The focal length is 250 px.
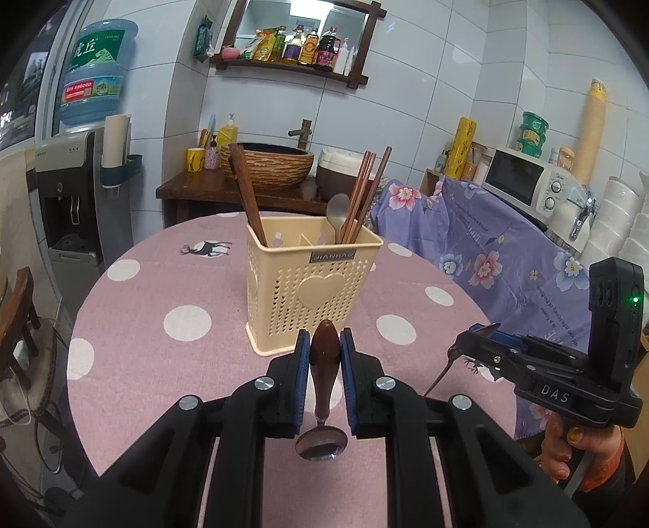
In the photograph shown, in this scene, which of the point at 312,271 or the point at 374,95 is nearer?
the point at 312,271

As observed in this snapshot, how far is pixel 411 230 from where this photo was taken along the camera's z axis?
909mm

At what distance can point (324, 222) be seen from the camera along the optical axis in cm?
30.2

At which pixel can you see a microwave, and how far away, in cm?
[526,178], 73.0 cm

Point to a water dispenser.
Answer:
(69, 195)

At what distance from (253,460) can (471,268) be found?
3.430ft

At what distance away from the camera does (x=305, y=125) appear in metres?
1.014

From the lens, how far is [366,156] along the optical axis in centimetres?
30.9

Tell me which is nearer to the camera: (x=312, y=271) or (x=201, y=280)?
(x=312, y=271)

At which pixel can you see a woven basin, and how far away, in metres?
(267, 166), 0.786 metres

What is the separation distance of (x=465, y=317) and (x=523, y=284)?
16.59 inches

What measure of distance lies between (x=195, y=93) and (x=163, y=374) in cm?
115.3

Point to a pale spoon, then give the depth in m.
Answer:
(337, 211), 0.285 m

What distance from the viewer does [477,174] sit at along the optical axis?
3.367 ft

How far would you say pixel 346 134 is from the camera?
1142mm

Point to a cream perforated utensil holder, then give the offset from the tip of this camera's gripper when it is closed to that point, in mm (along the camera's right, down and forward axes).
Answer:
[312,284], offset (-13, -22, 127)

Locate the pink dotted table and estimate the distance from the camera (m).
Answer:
[170,365], 0.241 m

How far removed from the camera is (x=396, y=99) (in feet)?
3.448

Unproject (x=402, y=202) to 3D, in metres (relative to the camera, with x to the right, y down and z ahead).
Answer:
(0.297, -0.268, 0.895)

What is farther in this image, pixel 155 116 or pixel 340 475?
pixel 155 116

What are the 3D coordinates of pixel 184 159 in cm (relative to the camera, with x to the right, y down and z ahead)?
(-63.9, -51.7, 91.7)

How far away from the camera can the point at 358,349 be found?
13.30 inches

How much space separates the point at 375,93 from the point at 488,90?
0.715m
